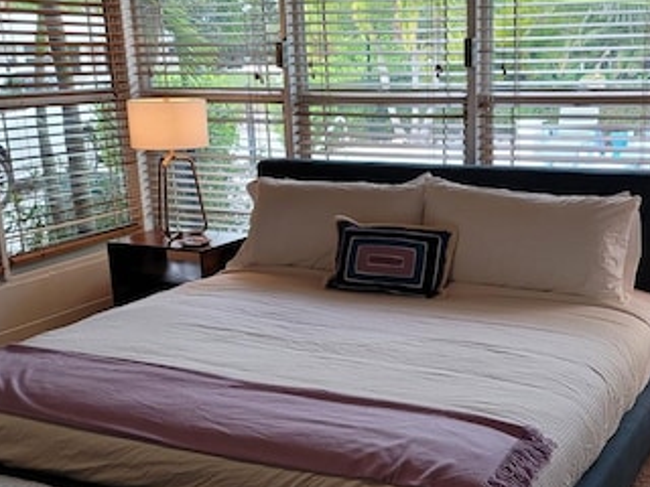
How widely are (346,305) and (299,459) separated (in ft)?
4.22

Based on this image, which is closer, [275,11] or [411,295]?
[411,295]

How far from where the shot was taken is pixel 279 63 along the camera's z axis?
477 cm

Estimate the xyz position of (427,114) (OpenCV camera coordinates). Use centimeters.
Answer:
(50, -62, 442)

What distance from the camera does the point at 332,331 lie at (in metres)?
3.08

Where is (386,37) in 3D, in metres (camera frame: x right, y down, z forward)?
(0.31, -0.99, 4.46)

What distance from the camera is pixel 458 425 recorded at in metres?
2.22

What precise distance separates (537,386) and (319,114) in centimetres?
257

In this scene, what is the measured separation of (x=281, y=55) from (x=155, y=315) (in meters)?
1.88

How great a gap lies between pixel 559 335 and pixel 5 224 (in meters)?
2.83

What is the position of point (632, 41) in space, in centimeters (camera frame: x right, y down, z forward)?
(132, -87, 386)

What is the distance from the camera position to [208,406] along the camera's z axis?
2.42 meters

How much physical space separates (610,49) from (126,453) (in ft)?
8.90

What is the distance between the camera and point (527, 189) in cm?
385

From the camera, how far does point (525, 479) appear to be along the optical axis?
1997mm

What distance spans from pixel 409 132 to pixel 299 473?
2616 mm

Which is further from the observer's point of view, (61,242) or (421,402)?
(61,242)

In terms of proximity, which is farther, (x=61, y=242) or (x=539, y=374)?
(x=61, y=242)

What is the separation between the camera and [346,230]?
3.72m

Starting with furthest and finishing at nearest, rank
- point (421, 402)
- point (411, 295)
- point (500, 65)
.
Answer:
point (500, 65)
point (411, 295)
point (421, 402)

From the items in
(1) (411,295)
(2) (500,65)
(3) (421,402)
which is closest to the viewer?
(3) (421,402)

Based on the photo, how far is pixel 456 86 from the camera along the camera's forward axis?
14.2 feet

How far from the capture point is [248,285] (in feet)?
12.4
